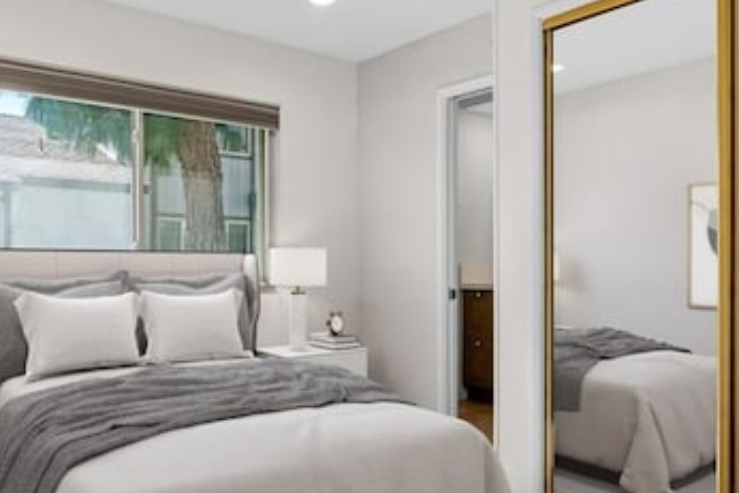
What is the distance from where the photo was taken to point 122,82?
3829 millimetres

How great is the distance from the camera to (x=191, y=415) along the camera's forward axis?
2.19m

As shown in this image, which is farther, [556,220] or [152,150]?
[152,150]

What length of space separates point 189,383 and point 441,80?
2.69 metres

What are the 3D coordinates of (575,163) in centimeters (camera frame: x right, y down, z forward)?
(84, -34, 301)

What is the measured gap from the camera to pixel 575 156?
301cm

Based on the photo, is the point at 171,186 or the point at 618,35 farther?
the point at 171,186

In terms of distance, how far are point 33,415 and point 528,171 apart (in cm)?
220

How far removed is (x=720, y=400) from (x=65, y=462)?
7.21ft

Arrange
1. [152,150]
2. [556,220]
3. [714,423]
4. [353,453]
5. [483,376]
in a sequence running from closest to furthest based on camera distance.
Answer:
1. [353,453]
2. [714,423]
3. [556,220]
4. [152,150]
5. [483,376]

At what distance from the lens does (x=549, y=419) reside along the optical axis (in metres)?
3.04

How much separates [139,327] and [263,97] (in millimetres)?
1838

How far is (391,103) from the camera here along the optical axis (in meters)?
4.82

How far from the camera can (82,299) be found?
3145mm

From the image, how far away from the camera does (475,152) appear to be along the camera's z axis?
15.2ft

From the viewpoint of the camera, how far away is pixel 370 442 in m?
2.21

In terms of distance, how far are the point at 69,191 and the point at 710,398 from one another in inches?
127

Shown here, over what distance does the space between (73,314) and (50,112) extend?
1.33m

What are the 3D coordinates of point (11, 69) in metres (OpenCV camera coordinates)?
(-1.86, -0.92, 3.40)

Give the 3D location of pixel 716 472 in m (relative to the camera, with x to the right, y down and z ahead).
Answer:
(1.20, 0.80, 2.57)

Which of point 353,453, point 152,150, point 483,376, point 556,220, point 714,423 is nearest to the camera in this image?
point 353,453

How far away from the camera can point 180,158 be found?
423 centimetres

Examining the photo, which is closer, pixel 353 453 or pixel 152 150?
pixel 353 453
